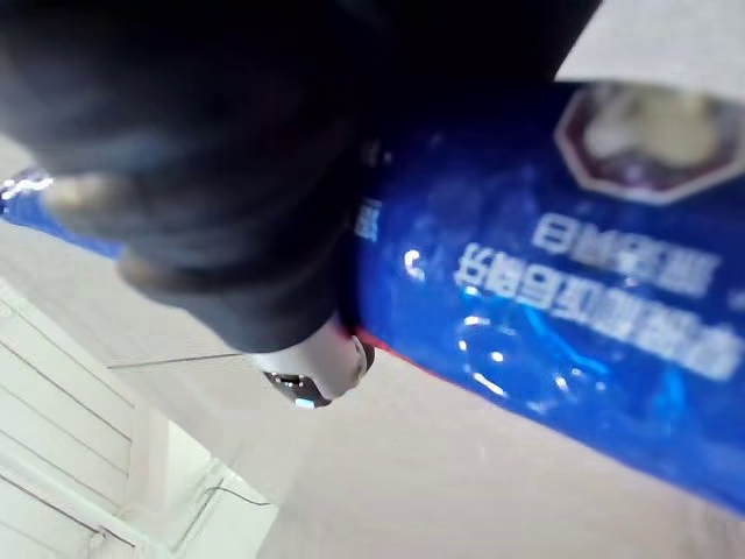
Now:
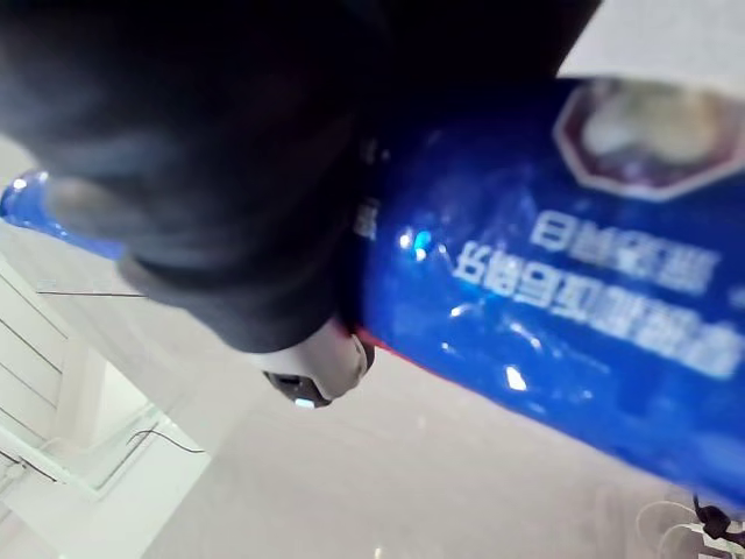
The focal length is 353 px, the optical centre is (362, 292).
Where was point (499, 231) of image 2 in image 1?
moved
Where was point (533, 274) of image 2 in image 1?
moved
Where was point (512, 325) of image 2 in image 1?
moved
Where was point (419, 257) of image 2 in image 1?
moved
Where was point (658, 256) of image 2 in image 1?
moved
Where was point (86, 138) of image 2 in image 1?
on the gripper
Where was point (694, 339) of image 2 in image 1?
moved
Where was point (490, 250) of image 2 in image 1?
moved
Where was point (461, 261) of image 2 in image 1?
moved
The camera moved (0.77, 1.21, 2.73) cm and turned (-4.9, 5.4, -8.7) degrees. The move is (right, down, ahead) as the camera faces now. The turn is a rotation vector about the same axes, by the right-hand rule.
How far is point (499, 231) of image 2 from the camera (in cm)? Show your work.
Match in image 1: it moved, so can't triangulate
Depth ≈ 6.2 cm
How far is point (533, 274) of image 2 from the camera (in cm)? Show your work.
Match in image 1: it moved, so can't triangulate
Depth ≈ 6.0 cm
